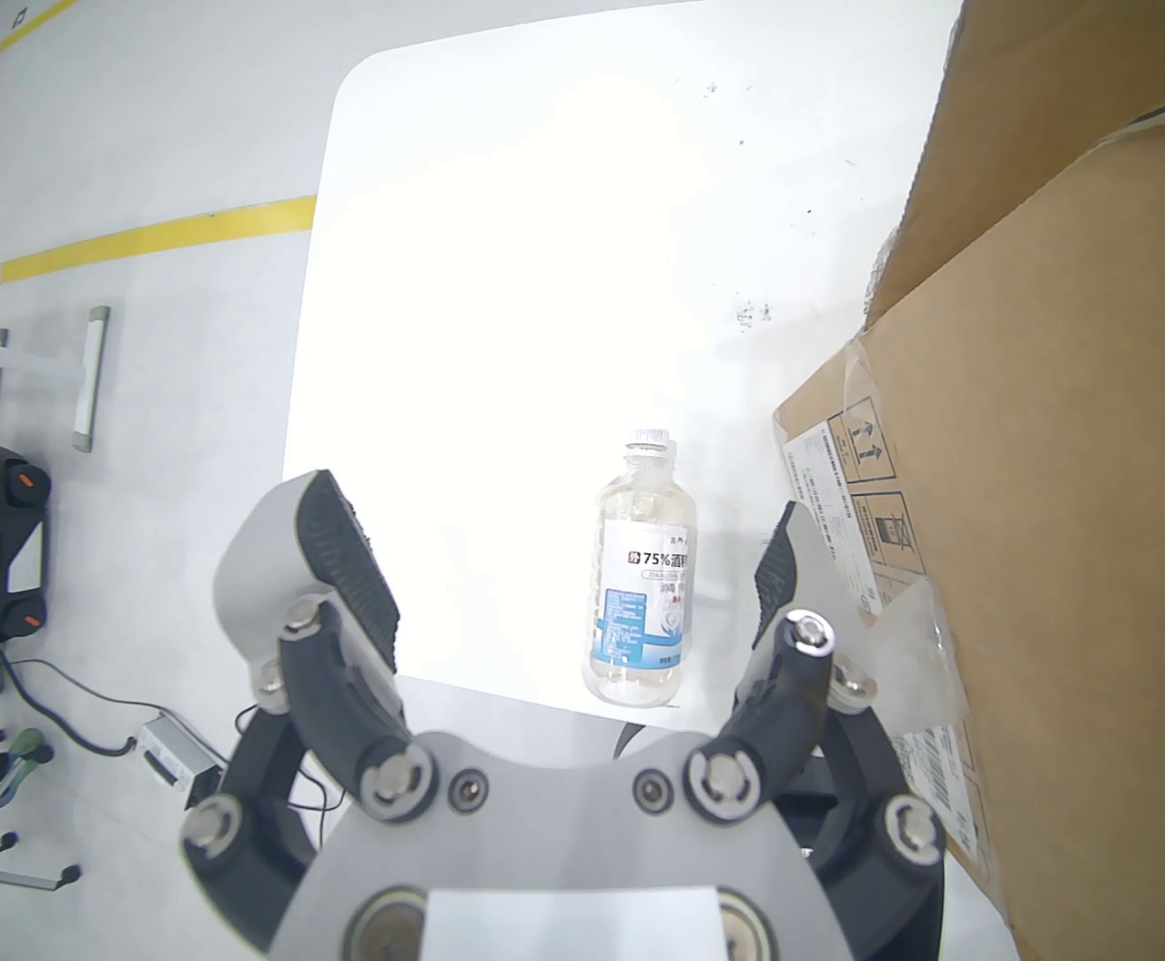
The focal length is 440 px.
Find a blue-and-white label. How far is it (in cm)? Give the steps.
Location: (644, 559)
Edges: (635, 668), (648, 523)
Size in the image = sqrt((648 - 635)^2 + (668 - 523)^2) = 146 px
Physical size ≈ 8.9 cm
Depth = focal length * physical size / size in the image = 440 * 8.9 / 146 = 26.8 cm
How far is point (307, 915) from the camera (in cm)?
4.6
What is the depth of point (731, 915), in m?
0.047
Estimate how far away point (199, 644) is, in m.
1.153
